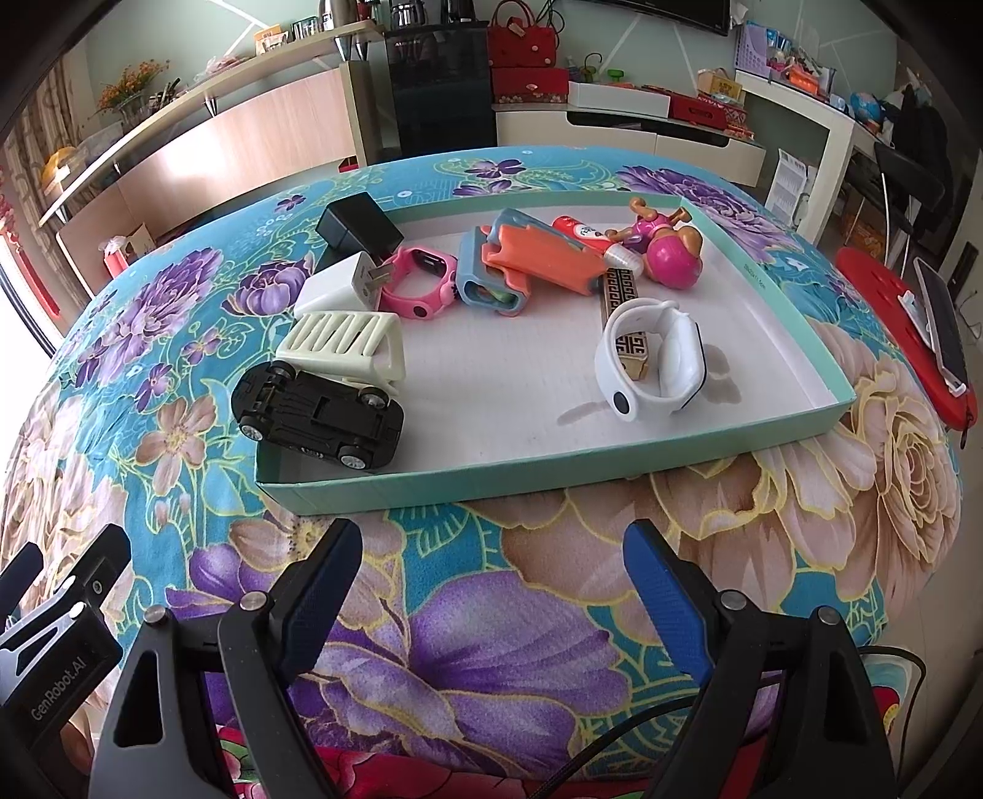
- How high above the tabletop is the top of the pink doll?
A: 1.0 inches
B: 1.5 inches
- B
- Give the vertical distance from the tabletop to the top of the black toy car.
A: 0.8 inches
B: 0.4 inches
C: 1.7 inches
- C
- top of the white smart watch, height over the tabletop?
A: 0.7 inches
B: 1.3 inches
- B
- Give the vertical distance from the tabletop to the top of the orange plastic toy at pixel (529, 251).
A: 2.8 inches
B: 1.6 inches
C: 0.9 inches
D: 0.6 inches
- B
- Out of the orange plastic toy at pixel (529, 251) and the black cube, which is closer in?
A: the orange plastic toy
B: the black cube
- A
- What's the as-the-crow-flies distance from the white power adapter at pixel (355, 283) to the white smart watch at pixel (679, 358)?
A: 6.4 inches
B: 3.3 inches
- A
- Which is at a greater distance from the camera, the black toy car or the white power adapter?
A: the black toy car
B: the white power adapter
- B
